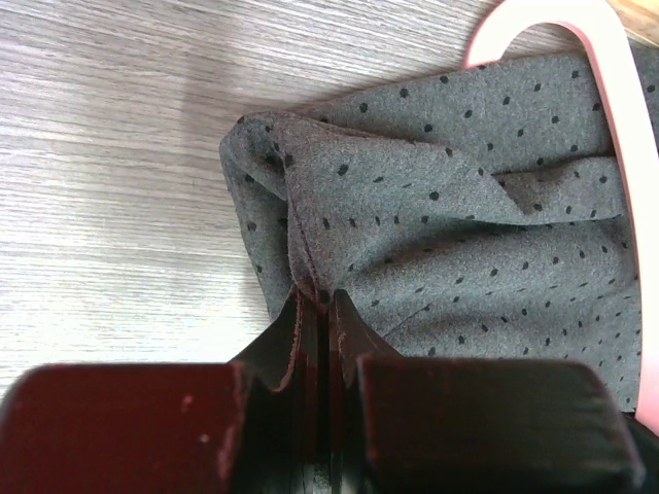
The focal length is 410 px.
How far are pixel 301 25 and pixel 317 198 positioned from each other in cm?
7.9

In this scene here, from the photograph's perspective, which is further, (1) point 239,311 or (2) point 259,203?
(1) point 239,311

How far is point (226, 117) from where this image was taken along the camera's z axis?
17.9 cm

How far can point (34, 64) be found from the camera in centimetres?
15.4

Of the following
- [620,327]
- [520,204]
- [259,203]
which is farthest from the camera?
[620,327]

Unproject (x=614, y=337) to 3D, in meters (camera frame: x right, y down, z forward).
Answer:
(0.177, 0.055, 0.249)

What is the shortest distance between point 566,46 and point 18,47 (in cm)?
25.6

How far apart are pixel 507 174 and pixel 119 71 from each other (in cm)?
18.8

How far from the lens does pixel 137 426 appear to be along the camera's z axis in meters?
0.03

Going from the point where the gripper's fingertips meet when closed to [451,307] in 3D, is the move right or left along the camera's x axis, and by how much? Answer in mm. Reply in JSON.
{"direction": "right", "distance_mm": 65}

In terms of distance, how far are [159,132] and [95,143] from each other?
0.085 ft

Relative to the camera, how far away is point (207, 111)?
17.6cm

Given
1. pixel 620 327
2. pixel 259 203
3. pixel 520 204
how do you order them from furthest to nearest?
pixel 620 327 → pixel 520 204 → pixel 259 203

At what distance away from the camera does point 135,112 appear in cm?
16.8

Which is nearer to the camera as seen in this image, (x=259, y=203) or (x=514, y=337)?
(x=259, y=203)

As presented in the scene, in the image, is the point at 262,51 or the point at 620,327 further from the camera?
the point at 620,327

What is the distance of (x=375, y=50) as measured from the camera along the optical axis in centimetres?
18.8

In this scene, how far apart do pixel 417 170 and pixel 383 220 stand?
1.08 inches

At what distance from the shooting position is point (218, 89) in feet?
0.57

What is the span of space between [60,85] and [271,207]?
9.5 cm

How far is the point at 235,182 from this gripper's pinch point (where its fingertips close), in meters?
0.06

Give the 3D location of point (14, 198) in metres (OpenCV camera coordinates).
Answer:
(-0.130, -0.021, 0.164)

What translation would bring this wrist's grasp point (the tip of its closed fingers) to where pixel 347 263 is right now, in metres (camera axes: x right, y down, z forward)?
(0.011, -0.012, 0.026)

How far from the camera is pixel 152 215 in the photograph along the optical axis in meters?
0.18

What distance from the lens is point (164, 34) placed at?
0.535 ft

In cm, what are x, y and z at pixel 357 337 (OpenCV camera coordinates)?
(0.6, 2.1, 9.6)

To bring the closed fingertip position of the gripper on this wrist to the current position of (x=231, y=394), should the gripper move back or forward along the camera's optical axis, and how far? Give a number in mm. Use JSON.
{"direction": "back", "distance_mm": 116}
